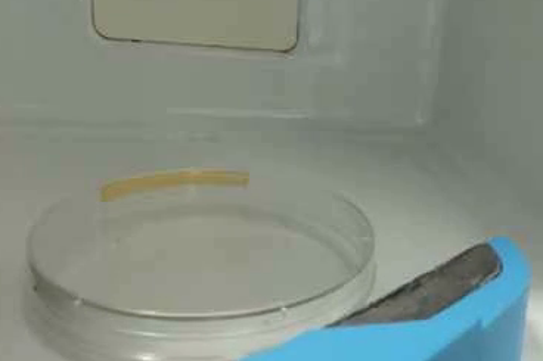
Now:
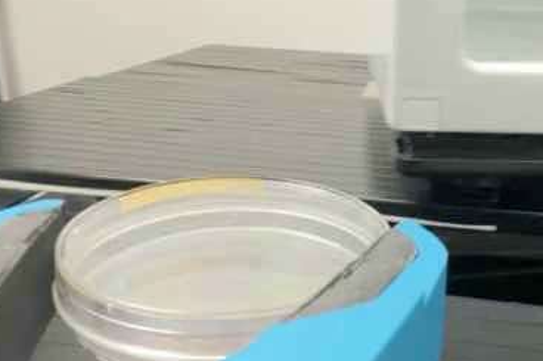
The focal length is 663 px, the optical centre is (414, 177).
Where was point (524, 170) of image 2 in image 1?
out of view
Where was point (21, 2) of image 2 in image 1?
out of view
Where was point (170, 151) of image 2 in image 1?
out of view
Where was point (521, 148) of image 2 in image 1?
out of view
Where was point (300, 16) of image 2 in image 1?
out of view
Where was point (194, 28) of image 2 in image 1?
out of view
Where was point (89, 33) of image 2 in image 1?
out of view
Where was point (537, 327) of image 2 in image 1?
out of view
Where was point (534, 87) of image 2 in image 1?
out of view
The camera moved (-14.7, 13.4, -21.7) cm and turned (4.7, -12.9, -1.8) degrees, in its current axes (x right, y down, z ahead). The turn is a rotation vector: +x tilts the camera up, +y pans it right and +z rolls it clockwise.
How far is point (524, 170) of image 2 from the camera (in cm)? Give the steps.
Same point in image 1: out of view, so can't triangulate
Estimated depth ≈ 34.7 cm
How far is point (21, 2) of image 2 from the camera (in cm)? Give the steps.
Same point in image 1: out of view, so can't triangulate
Estimated depth ≈ 100.4 cm
